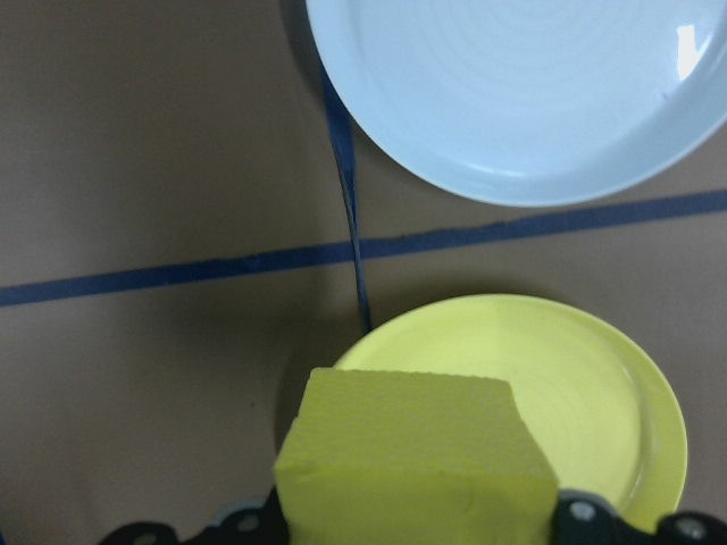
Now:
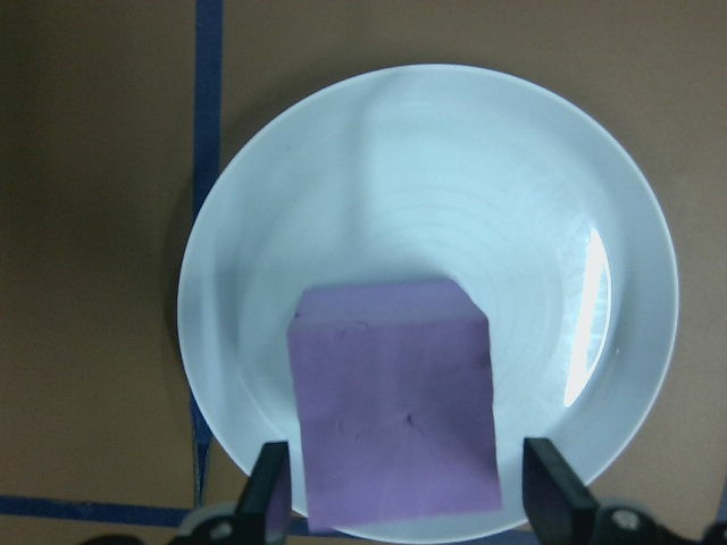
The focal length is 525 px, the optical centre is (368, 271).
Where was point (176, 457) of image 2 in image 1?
[322, 190]
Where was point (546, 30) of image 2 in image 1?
out of view
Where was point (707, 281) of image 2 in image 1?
out of view
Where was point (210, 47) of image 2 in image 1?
out of view
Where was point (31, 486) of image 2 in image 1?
[198, 252]
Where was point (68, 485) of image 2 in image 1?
[231, 243]
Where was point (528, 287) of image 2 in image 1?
out of view
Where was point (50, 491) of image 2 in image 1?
[216, 252]
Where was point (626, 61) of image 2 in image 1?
out of view
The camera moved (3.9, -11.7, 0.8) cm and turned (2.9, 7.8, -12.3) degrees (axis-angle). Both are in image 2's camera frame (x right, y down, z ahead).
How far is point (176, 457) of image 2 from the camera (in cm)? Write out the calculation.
Same point in image 1: (322, 190)
Lens distortion: small
Corrected for the turn = (322, 190) rotated by (-2.9, -7.8, 12.3) degrees = (266, 200)
Shift in y = 200 - 457 = -257 px
Pixels from centre = 200 - 271 = -71 px
Depth = (focal length × move down - pixels from centre × move ahead) / shift = (525 × (-11.7) - (-71) × 0.8) / (-257) = (-6142.5 - (-56.8)) / (-257) = -6085.7 / (-257) = 23.7 cm
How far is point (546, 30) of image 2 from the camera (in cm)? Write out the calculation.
Same point in image 1: out of view, so can't triangulate
Depth by eye ≈ 20.0 cm
